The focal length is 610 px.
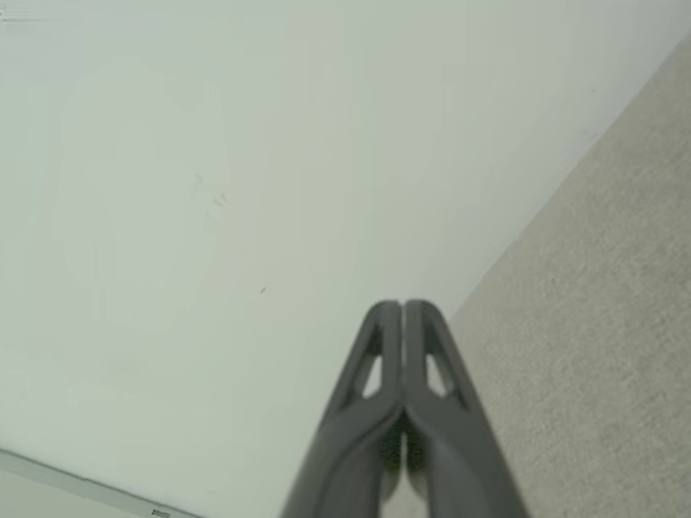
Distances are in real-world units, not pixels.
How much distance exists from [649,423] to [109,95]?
2.057 ft

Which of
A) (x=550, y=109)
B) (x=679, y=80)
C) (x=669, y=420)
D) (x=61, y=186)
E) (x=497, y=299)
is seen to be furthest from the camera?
(x=61, y=186)

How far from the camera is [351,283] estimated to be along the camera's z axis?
0.76 meters

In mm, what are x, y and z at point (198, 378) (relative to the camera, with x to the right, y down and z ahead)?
(-218, 179, 917)

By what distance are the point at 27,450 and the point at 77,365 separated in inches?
11.51

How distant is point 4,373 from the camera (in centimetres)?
99.3

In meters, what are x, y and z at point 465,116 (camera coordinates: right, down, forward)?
(0.122, -0.145, 0.610)

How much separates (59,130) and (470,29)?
0.47 meters

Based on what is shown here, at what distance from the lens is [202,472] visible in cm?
106.5

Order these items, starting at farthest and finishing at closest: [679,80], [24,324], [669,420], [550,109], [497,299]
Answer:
[24,324] → [550,109] → [497,299] → [679,80] → [669,420]

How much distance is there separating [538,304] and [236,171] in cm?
42.2

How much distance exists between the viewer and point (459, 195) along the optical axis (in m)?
0.66

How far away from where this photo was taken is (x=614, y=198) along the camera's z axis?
1.149 feet

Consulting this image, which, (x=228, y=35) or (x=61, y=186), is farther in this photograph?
(x=61, y=186)

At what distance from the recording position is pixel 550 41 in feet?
1.81

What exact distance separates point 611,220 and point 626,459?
0.15 metres

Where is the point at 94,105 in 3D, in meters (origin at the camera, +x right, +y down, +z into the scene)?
(-0.271, -0.167, 0.685)

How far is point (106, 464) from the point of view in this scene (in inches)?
43.23

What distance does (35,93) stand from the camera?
69.1cm

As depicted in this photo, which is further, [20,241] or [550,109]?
[20,241]

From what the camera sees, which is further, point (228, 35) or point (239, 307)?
point (239, 307)

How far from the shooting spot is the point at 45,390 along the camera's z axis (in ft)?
3.27

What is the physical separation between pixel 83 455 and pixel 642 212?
1.06m
